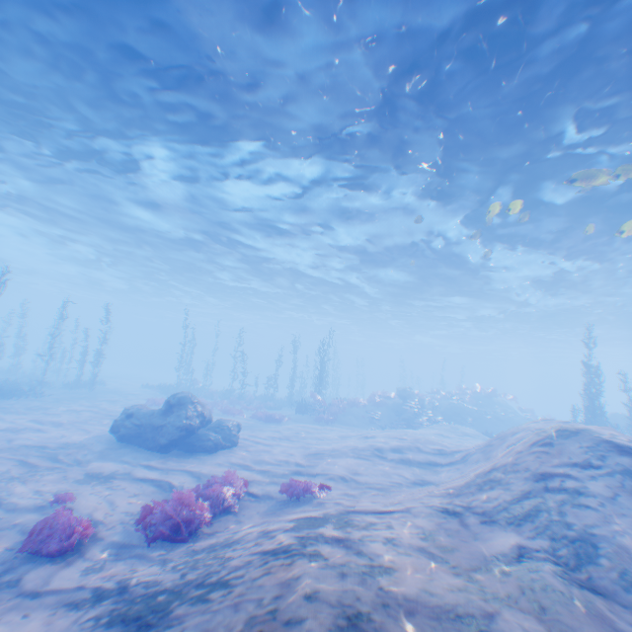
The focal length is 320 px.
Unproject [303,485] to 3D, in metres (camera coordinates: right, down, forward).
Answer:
(-0.33, 4.58, 8.55)

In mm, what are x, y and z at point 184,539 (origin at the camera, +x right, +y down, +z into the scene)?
(-2596, 4404, 6223)

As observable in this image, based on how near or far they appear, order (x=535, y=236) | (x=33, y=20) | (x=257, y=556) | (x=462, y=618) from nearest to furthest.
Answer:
(x=462, y=618) < (x=257, y=556) < (x=33, y=20) < (x=535, y=236)

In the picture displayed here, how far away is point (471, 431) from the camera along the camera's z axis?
2161 centimetres

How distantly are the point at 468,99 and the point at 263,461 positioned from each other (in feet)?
47.4

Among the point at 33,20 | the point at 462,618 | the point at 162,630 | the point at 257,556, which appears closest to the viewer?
the point at 462,618

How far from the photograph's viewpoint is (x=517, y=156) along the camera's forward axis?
1199 cm

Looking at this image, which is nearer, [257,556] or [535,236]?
[257,556]

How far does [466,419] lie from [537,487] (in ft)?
79.2

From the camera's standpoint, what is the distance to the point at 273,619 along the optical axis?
2773 mm

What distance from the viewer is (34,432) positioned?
1313 centimetres

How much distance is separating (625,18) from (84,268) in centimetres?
4586

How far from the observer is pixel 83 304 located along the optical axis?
71062 mm

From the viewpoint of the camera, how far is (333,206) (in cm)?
1716

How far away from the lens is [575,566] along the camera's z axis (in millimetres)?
3869

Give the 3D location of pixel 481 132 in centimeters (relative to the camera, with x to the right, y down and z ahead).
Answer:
(581, -644, 1110)

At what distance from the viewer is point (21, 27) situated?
9.32 m

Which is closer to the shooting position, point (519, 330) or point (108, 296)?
point (519, 330)

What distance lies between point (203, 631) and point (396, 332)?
5608 centimetres

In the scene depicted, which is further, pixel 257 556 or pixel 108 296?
pixel 108 296

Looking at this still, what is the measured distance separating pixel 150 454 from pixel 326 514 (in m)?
9.03

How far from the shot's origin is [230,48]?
921 cm

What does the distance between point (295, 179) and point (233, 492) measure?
43.1ft
